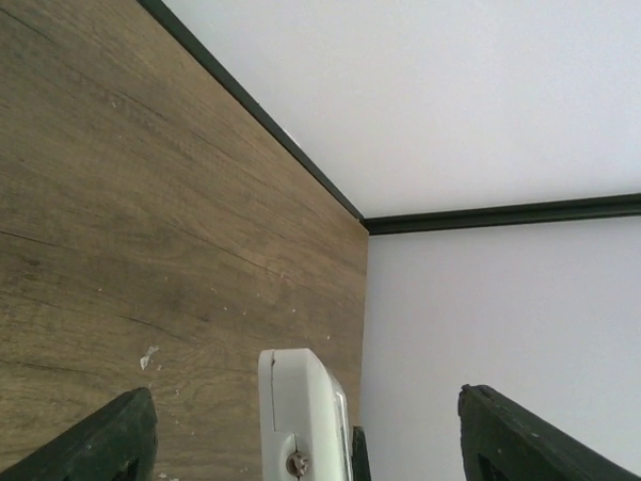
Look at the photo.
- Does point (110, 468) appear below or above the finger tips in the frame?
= below
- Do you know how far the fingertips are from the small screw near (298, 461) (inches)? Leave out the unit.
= 0.4
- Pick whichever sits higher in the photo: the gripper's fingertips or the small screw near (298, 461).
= the gripper's fingertips
